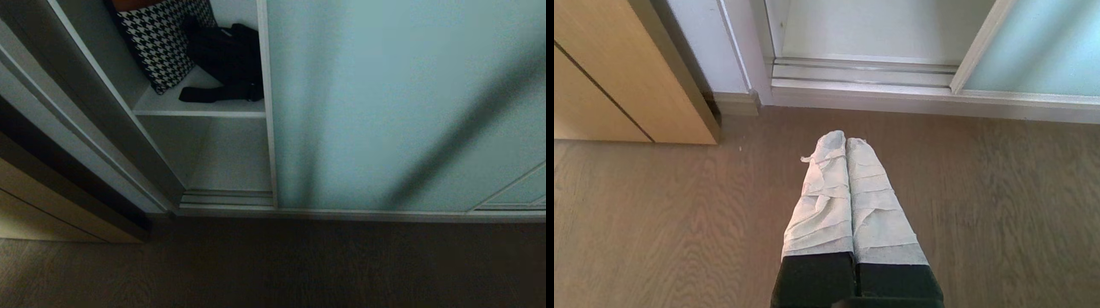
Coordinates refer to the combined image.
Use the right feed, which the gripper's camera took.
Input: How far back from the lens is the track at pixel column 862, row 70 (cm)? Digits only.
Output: 82.6
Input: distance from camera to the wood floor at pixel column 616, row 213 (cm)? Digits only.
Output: 73.0
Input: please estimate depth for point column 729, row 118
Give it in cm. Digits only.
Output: 84.2
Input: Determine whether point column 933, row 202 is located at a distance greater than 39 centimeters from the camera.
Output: yes
